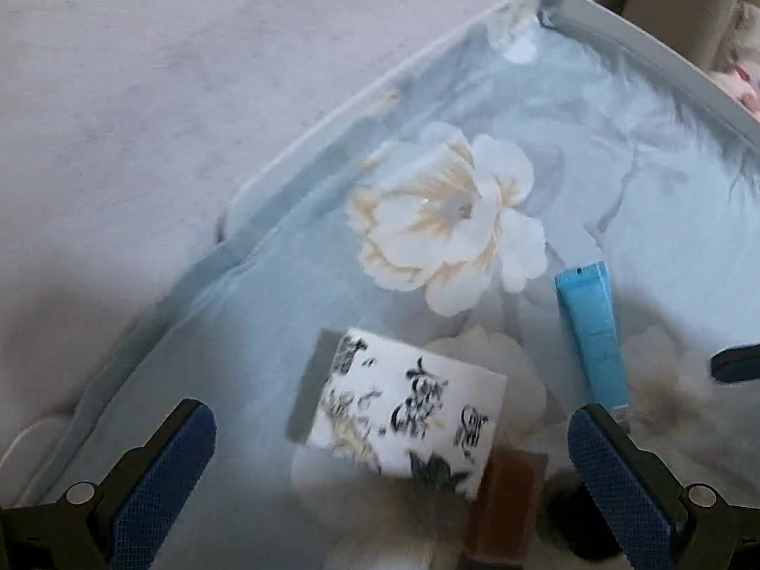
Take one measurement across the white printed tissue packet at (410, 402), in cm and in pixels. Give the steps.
Actual span ≈ 5.0 cm
Opposite edges: (388, 475), (427, 351)
Span in pixels = √((427 − 388)² + (475 − 351)²) = 130 px
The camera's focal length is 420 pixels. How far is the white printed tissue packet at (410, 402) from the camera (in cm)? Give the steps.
Distance = focal length × actual span ÷ span in pixels = 420 × 5.0 ÷ 130 = 16.2 cm
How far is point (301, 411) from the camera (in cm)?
16.1
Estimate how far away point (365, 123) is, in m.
0.185
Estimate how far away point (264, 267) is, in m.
0.183
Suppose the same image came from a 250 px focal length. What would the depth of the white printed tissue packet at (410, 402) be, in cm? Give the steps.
Distance = focal length × actual span ÷ span in pixels = 250 × 5.0 ÷ 130 = 9.6 cm
